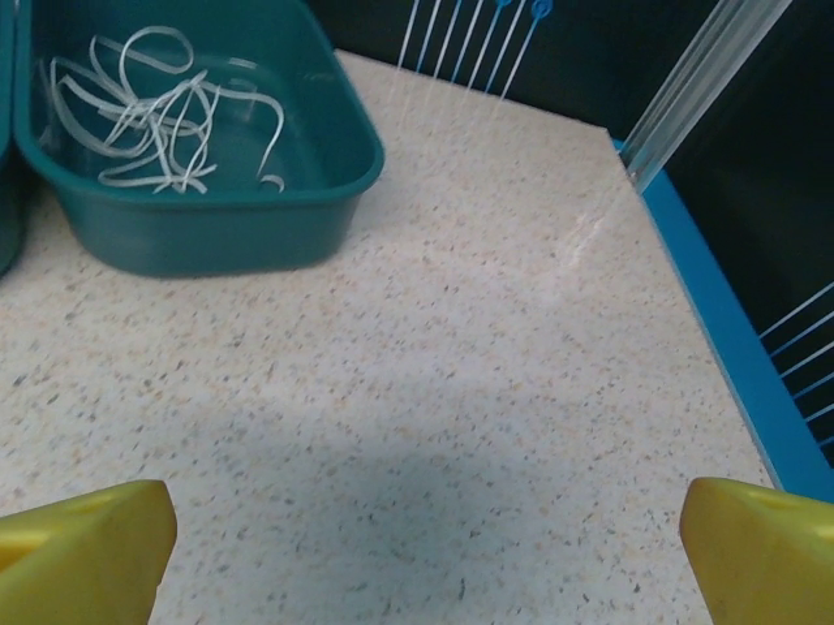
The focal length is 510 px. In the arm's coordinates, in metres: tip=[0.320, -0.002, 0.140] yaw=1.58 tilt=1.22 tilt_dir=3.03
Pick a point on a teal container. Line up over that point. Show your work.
Teal container: pixel (244, 227)
Going straight down, the gripper lands: below the image
Gap right in the image ≈ -0.064 m
Gap up in the image ≈ 0.154 m
Image right, in the arm's axes = (cos(yaw), sin(yaw)) = (cos(1.58), sin(1.58)) = (-0.009, 1.000)
Image up, in the arm's axes = (-sin(yaw), cos(yaw)) = (-1.000, -0.009)
Move = gap right × image right + gap up × image up = -0.064 × (-0.009, 1.000) + 0.154 × (-1.000, -0.009) = (-0.153, -0.065) m
Target = tip + move = (0.320, -0.002) + (-0.153, -0.065) = (0.167, -0.067) m
Distance to move = √((-0.153)² + (-0.065)²) = 0.166 m
Lined up before moving (within 0.02 m)? 0.166 ≥ 0.02, so no
